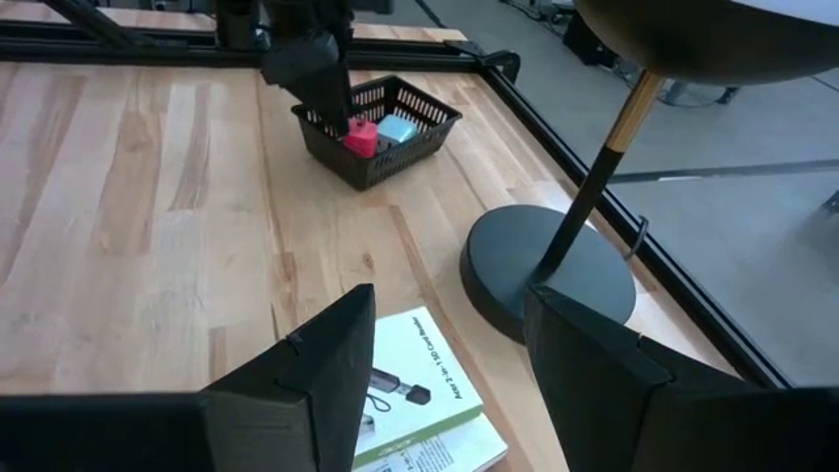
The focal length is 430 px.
The lateral move that lines the hand up with the small black slotted basket near (380, 125) is 5.3 centimeters to the left.
The lateral shift required before the jaws line up with the white printed card near (420, 392) is 0.9 centimeters to the left.
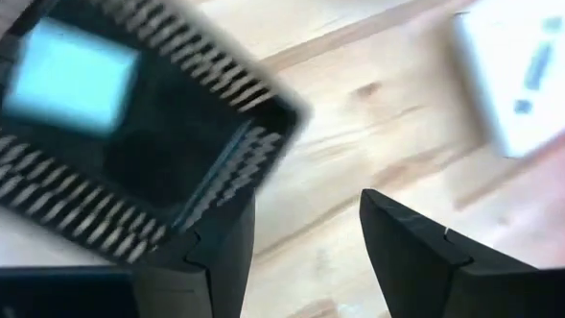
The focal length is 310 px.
The lateral move that lines the hand up with the light teal block near (72, 73) is 12.2 centimeters to the left.
